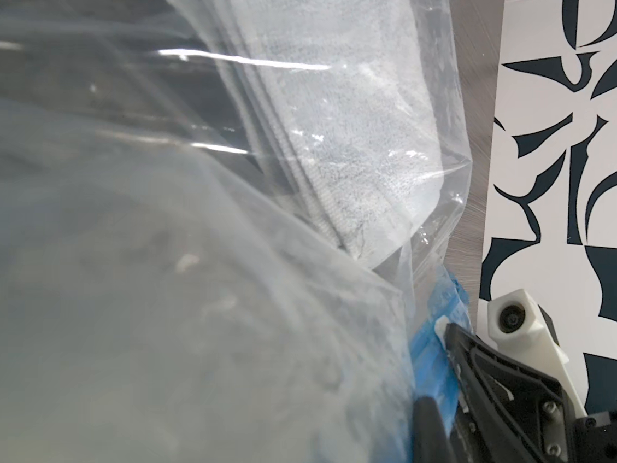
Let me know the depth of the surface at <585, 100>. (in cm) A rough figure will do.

54

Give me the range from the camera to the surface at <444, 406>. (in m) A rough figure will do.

0.12

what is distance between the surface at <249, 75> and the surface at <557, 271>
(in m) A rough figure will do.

0.60

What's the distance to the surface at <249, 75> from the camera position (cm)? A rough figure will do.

18

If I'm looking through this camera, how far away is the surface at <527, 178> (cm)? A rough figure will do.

60

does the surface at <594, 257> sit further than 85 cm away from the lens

no

